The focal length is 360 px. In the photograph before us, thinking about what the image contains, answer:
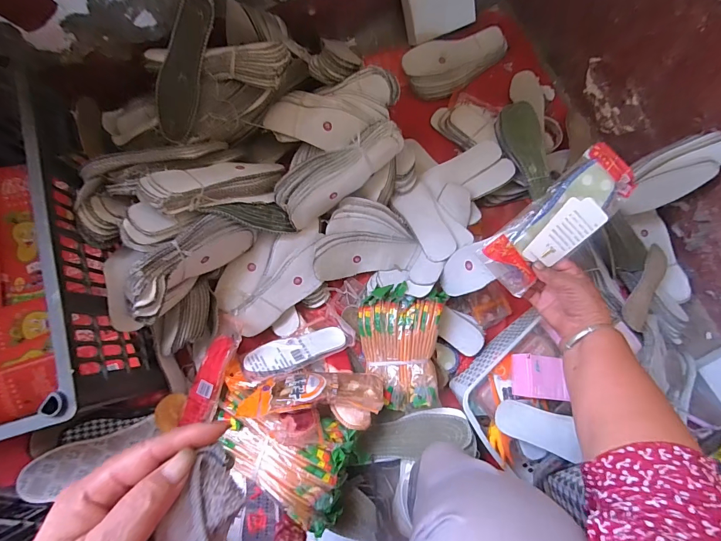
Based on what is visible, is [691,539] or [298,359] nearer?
[691,539]

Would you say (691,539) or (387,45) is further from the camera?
(387,45)

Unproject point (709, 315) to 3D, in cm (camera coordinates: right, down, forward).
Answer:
(69.8, 9.0, 71.6)

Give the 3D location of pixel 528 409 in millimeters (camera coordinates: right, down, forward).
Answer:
(256, 211, 543)

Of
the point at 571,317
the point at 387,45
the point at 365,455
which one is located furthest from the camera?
the point at 387,45

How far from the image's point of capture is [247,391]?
0.579 m

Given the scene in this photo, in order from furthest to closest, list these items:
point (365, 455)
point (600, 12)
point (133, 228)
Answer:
point (600, 12), point (365, 455), point (133, 228)

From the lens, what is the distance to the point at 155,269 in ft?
1.613

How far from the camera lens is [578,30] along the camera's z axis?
0.714m

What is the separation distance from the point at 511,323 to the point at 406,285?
0.764 feet

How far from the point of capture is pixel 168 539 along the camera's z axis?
19.8 centimetres

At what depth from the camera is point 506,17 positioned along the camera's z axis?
2.702 ft

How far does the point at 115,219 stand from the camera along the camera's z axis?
52.4 centimetres

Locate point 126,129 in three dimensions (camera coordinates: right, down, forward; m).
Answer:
(-0.427, -0.256, 0.652)

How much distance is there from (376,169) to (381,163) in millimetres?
14

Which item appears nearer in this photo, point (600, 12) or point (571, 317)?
point (571, 317)

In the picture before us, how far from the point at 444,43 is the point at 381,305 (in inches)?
22.96

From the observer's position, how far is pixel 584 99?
0.771 metres

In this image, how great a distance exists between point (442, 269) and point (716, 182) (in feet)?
1.609

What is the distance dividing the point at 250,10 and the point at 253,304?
0.507m

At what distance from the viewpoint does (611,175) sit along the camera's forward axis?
0.457 meters

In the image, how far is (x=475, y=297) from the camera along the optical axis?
0.667 meters

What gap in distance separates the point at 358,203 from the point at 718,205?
2.060 ft
